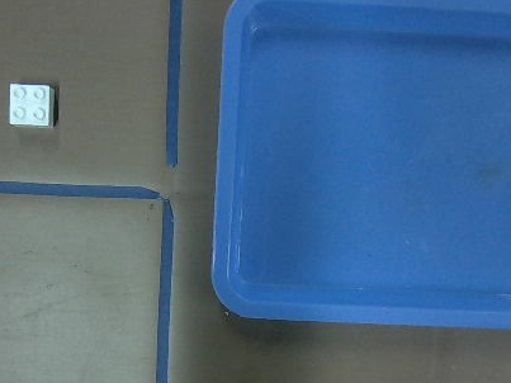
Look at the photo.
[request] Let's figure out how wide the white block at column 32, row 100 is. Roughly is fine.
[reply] About 4 cm.
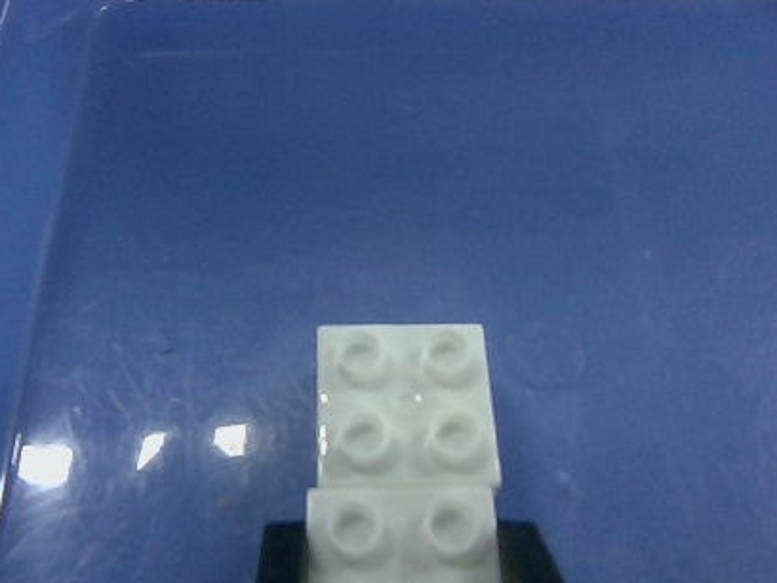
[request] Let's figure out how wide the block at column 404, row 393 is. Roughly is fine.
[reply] About 3 cm.
